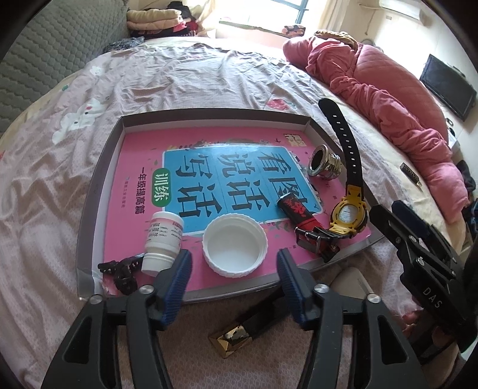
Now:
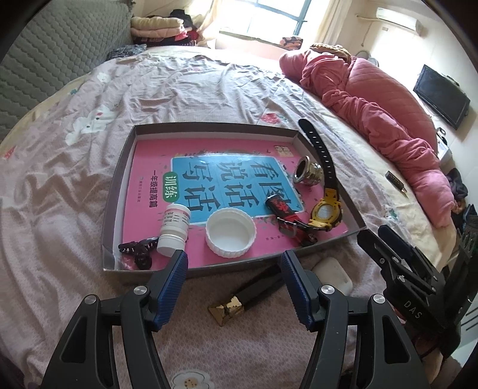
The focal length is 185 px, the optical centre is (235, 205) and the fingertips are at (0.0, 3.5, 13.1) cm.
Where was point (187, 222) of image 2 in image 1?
[179, 234]
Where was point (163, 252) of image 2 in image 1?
[150, 274]
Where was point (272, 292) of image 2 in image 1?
[286, 315]
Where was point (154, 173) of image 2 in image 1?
[142, 170]
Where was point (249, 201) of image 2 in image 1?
[257, 202]
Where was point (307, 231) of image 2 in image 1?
[331, 242]
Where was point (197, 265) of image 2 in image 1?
[194, 287]
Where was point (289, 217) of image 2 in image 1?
[307, 223]
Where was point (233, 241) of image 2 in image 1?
[239, 256]
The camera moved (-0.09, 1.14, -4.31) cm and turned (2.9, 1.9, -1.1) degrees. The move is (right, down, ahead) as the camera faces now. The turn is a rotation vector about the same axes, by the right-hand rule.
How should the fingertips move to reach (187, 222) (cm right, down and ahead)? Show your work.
Match in image 1: (179, 234)
Lens distortion: small
Without the rotation = (179, 234) rotated by (-2.9, -1.9, 1.1) degrees = (171, 243)
Disparity in y = 243 - 222 = 21 px
Pixels from centre = 243 - 205 = 38 px
Depth = (focal length * move down - pixels from centre * move ahead) / disparity = (185 * 1.14 - 38 * (-4.31)) / 21 = (210.9 - (-163.78)) / 21 = 374.68 / 21 = 17.8 cm
Right of the camera ≈ -4.8 cm
Down from the camera ≈ 1.7 cm
Offset = (right, down, depth) - fingertips = (-4.8, 1.7, 17.8) - (0.0, 3.5, 13.1) = (-4.8, -1.8, 4.7) cm
Is that point where the fingertips would close? no
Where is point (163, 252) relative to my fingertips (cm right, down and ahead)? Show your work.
Match in image 1: (150, 274)
Lens distortion: too large to triangulate
Estimated depth ≈ 15.3 cm
Right of the camera ≈ -6.5 cm
Down from the camera ≈ 4.3 cm
Offset = (right, down, depth) - fingertips = (-6.5, 4.3, 15.3) - (0.0, 3.5, 13.1) = (-6.5, 0.8, 2.2) cm
Is that point where the fingertips would close? no
